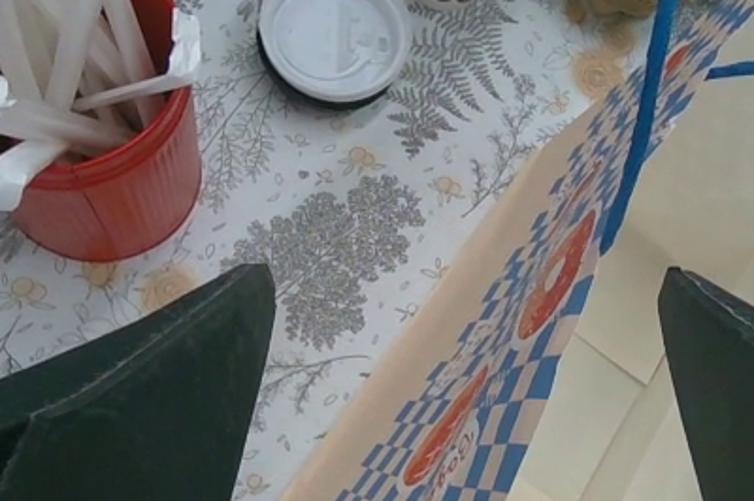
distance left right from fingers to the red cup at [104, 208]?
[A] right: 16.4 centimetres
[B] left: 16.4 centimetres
[B]
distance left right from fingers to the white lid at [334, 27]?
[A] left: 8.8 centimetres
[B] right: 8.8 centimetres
[A]
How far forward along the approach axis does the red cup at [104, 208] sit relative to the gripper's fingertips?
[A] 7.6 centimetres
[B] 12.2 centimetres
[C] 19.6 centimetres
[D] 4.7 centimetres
[B]
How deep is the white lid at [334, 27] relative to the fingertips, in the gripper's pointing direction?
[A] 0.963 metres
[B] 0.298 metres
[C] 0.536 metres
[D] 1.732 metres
[B]
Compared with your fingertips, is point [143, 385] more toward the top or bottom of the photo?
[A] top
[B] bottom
[B]
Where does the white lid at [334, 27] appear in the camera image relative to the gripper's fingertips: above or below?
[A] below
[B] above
[B]
